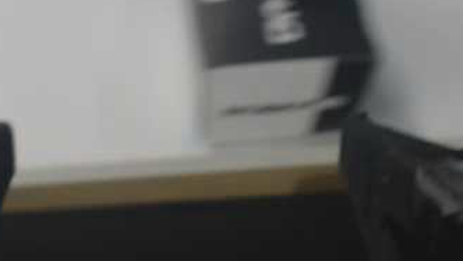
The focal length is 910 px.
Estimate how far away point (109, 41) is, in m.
0.31
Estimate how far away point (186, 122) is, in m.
0.30
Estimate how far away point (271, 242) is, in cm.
38.7
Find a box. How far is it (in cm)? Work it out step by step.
Pixel: (279, 2)
Endpoints: (192, 21), (358, 1)
Span in pixels = √((358 - 192)² + (21 - 1)²) = 167 px
Actual span ≈ 4.6 cm
Depth = focal length · actual span / span in pixels = 910 · 4.6 / 167 = 25.1 cm
